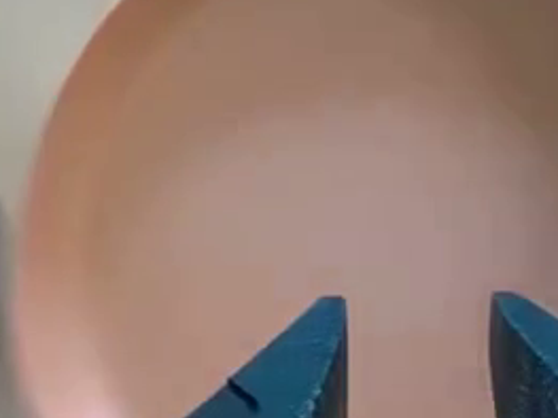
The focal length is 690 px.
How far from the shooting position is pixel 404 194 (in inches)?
7.31

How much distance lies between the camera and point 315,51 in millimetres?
196

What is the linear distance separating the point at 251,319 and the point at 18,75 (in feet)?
0.494

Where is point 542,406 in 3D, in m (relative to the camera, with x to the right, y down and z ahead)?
(0.031, 0.023, 0.078)

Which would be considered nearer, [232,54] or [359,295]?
[359,295]

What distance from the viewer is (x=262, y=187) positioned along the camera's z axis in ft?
0.691

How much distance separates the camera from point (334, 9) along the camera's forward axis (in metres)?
0.189

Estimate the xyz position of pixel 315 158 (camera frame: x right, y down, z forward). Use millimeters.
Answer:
(11, -15, 201)

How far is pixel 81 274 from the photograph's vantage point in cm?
22.9

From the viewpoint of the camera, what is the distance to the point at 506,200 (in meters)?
0.168

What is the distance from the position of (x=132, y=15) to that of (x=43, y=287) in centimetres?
8.7

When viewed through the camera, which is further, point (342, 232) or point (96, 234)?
point (96, 234)

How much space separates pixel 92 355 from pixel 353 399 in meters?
0.083

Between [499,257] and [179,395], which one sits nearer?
[499,257]

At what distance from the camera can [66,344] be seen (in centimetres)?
21.3

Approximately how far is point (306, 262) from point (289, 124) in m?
0.041

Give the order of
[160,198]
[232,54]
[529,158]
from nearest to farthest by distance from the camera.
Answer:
[529,158], [232,54], [160,198]

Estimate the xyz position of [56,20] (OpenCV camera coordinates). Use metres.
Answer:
(-0.086, -0.074, 0.280)

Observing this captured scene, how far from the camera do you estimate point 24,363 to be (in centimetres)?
20.7

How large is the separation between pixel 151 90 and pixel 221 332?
0.080 metres

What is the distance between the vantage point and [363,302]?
0.613ft

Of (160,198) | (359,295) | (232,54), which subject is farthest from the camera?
(160,198)
